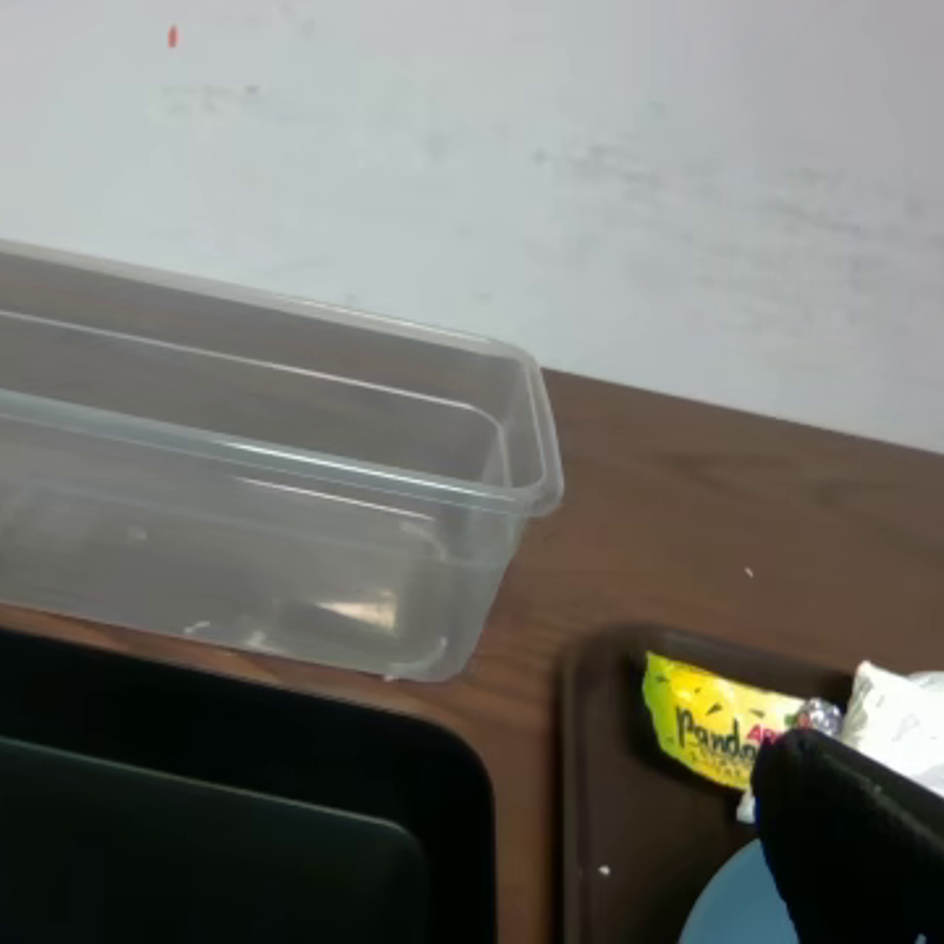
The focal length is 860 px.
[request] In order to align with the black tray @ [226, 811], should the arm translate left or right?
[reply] left
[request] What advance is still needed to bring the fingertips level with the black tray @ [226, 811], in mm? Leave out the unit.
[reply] 123
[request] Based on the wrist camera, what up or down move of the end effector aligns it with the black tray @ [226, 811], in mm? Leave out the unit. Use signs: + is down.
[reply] +141
